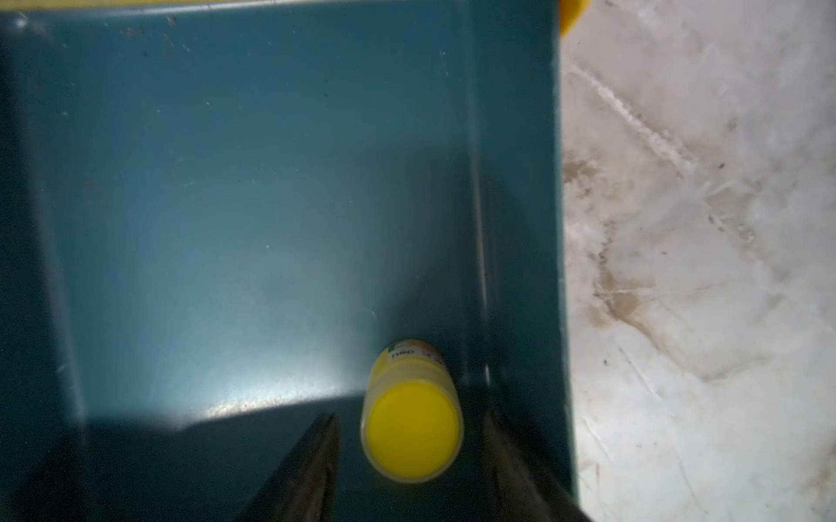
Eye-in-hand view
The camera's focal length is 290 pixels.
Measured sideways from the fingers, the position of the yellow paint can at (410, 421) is 0.1 centimetres to the left.
